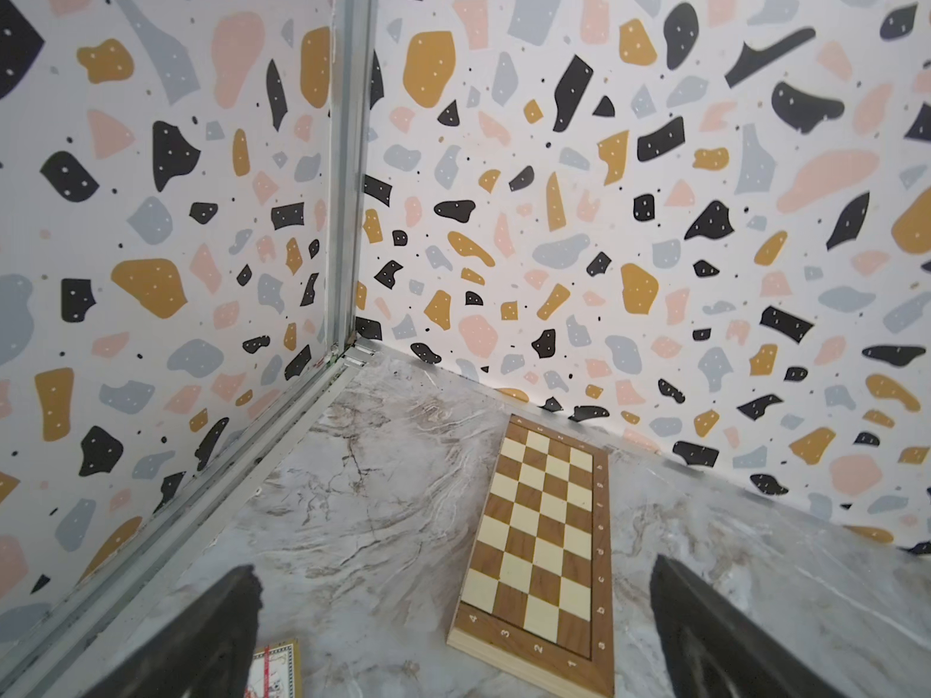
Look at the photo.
Input: Depth of the chessboard @ (532,622) from the viewer? (Unit: meters)
Output: I'd say 0.295 m.
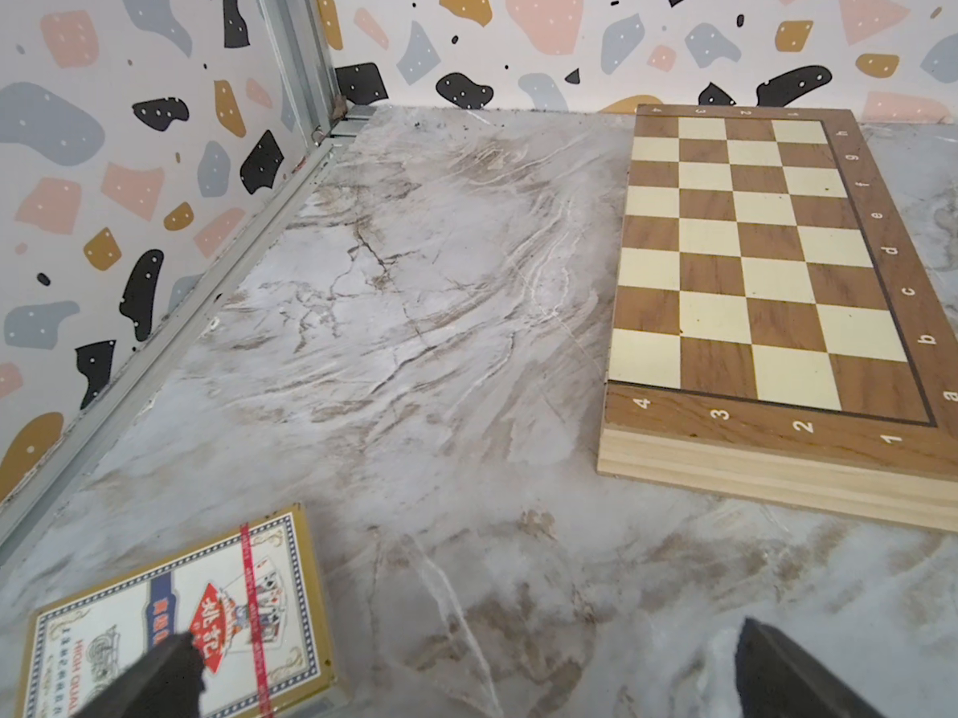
Input: Depth of the chessboard @ (794,389) from the viewer? (Unit: meters)
Output: I'd say 0.184 m.
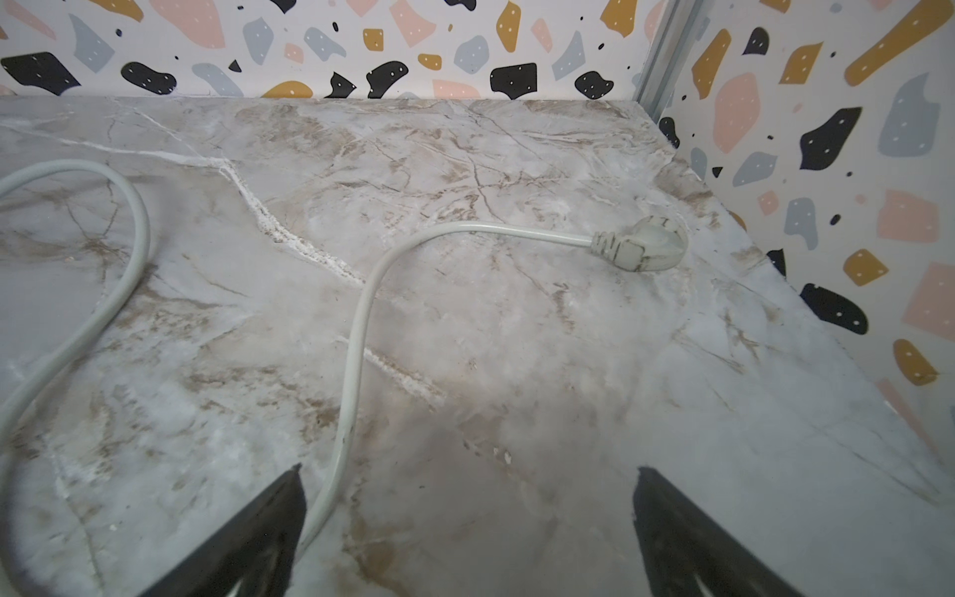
Input: Depth of the white plug @ (651,247) from the viewer? (Unit: meters)
Output: I'd say 0.204 m.
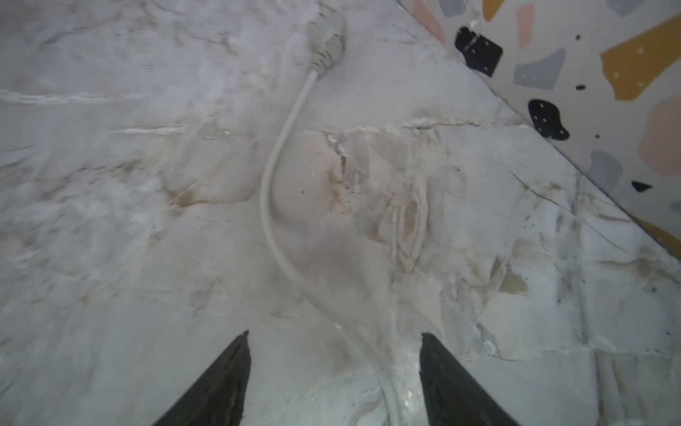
Input: Depth of the white plug @ (320,27) from the viewer? (Unit: meters)
Output: I'd say 0.233 m.
